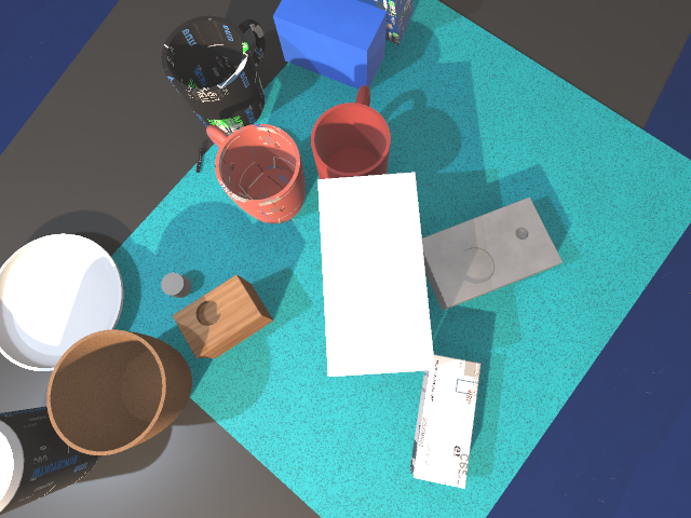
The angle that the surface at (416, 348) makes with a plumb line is 90°.
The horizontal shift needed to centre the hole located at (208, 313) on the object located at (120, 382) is 0.09 meters.
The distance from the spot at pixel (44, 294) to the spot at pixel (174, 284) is 0.14 meters.
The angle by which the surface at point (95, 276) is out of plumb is 90°.
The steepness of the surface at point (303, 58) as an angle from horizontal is 90°.
